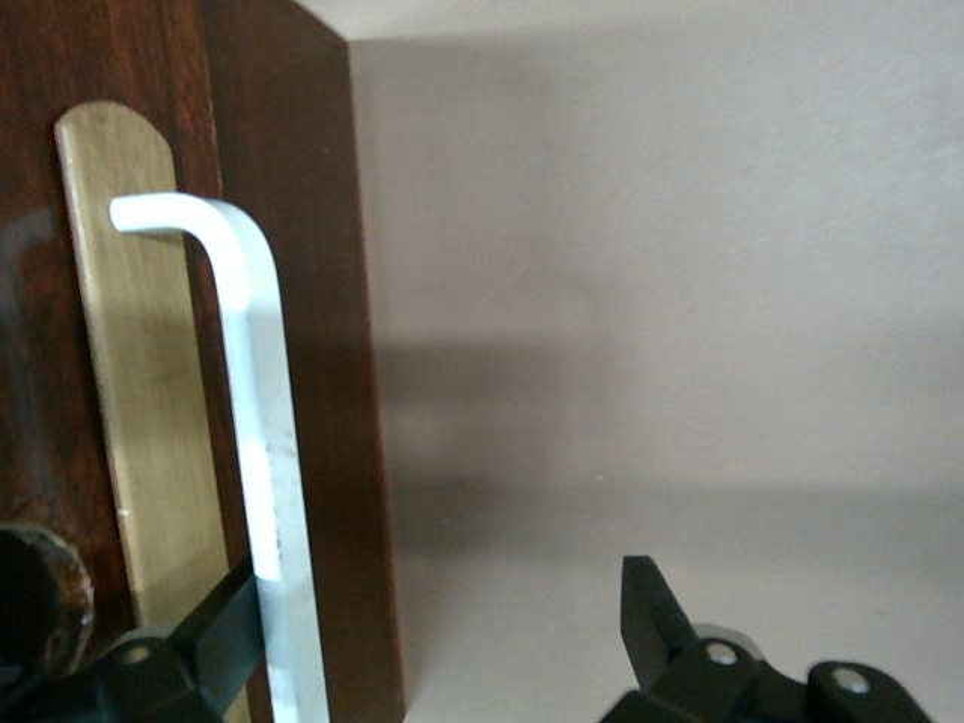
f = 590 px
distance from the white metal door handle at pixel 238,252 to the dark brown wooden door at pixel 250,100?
I get 0.092 meters.

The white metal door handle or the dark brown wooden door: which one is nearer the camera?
Looks like the white metal door handle.

